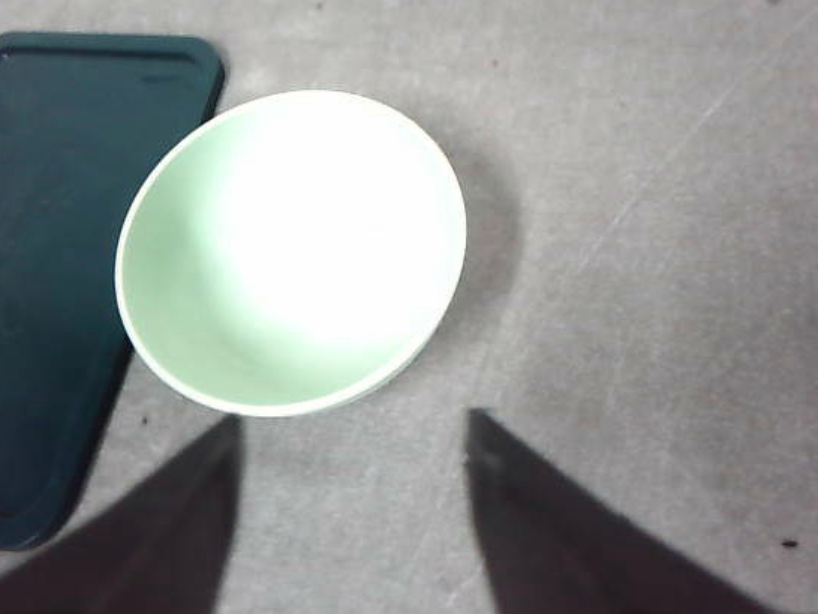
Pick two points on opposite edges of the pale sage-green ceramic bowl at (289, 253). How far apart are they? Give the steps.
Actual span ≈ 13.4 cm
Edges: (120, 311), (461, 197)
Span in the image = √((461 - 120)² + (311 - 197)²) = 360 px
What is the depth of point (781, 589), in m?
0.23
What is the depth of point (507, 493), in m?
0.10
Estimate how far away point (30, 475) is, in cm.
28.8
